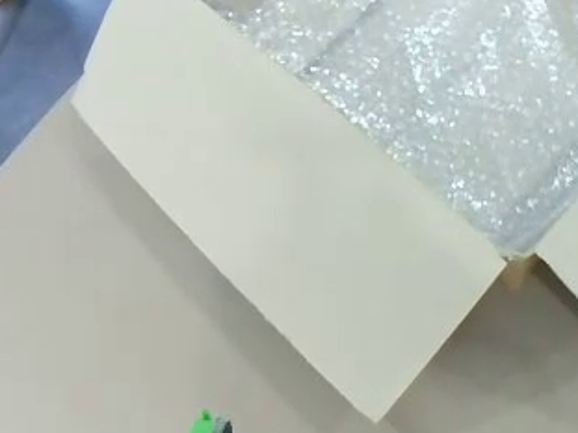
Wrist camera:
Ranking the cardboard box located at (x=289, y=216) and the spot at pixel (x=560, y=229) by distance from the camera, which comes out farther? Answer in a sentence.
Answer:
The cardboard box located at (x=289, y=216) is further.
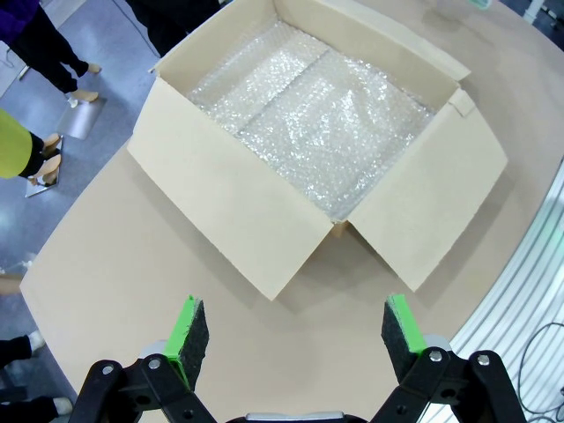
Ranking the spot at pixel (x=192, y=170) and the spot at pixel (x=94, y=118) by distance from the camera, which comes out farther? Answer in a sentence.
Answer:
The spot at pixel (x=94, y=118) is further.
